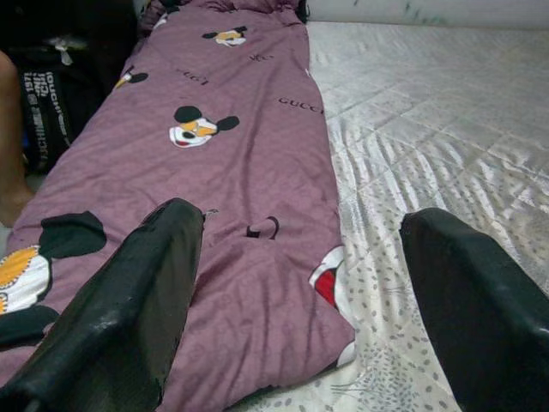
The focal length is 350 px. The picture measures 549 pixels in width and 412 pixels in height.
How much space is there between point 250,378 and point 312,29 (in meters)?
1.175

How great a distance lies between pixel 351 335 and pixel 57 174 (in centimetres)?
54.2

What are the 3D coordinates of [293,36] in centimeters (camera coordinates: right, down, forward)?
(5.6, -50.8, 106.6)

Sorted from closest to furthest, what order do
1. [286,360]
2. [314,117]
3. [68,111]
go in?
[286,360] → [314,117] → [68,111]

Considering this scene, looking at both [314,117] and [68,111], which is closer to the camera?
[314,117]

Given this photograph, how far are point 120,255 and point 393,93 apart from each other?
918 millimetres

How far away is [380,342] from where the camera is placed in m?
0.414

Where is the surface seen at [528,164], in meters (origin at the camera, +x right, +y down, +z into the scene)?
(0.491, -0.076, 0.679)

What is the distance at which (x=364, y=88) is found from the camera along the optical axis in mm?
894

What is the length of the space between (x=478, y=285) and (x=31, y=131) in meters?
1.347

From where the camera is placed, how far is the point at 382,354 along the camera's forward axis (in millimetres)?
402

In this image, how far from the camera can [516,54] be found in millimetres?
1108

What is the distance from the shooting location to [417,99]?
85.9 centimetres

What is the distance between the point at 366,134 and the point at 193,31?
25.75 inches

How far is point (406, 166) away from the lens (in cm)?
66.3

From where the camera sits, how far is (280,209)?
51.1cm

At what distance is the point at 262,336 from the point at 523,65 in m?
1.154

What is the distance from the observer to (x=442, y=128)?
2.509 feet

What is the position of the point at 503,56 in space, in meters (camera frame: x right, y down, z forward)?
(0.715, -0.460, 1.097)

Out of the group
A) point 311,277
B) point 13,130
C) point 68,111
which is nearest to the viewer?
point 311,277

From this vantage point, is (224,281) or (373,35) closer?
(224,281)

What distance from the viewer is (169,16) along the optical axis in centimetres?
114.1

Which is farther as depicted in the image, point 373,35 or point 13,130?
point 373,35
